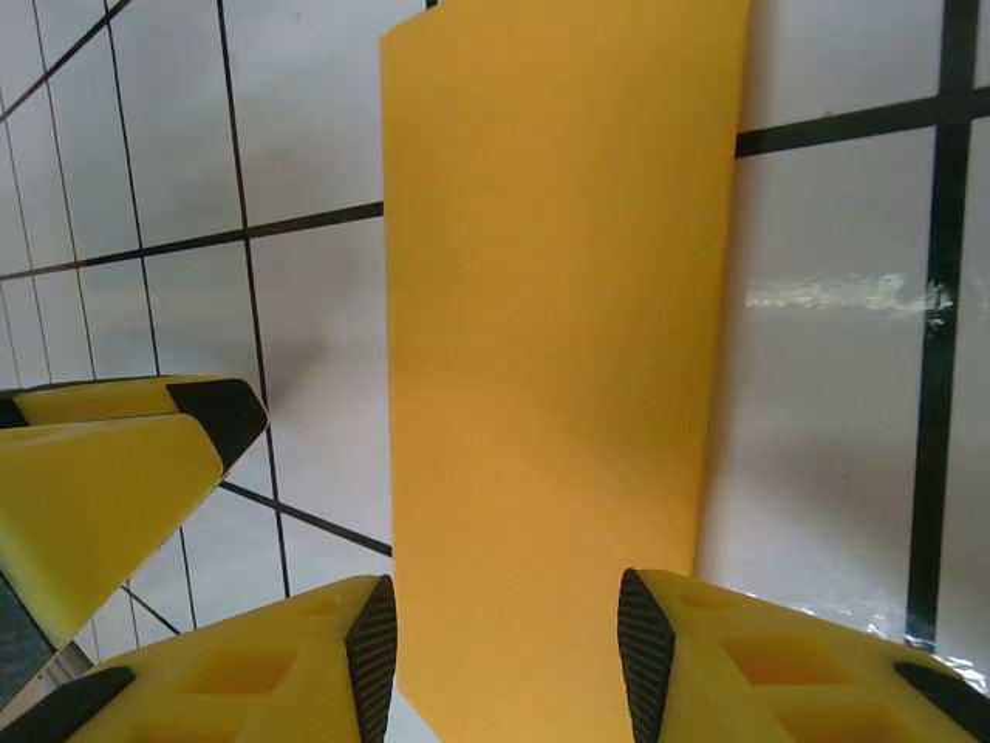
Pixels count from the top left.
Give me the side offset to the glossy tile near (320, 277), measured from the fingertips. Use centimetres.

Left 5.6cm.

Along the direction of approach, how far does the glossy tile near (320, 277) lie ahead of the tips in centimetres?

11.4cm.

How far is the glossy tile near (320, 277) from the tool's pointing line, up or down, in the wrist camera image in centimetres?

Up 1.6cm.

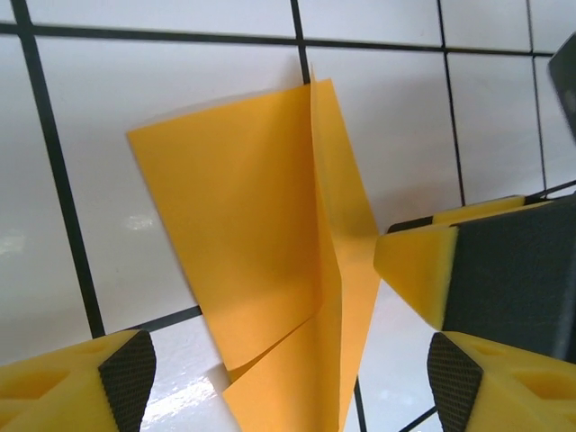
Give me the side offset to the thin orange-yellow paper near (256, 191), measured from the fingertips. Use centimetres.

Left 1.4cm.

Along the direction of approach, how far does the tile near (492, 87) lie ahead of the tips in centimetres?

17.4cm.

How far is the tile near (492, 87) from the tool's pointing line, up or down, in the wrist camera image in centimetres?

Up 4.6cm.

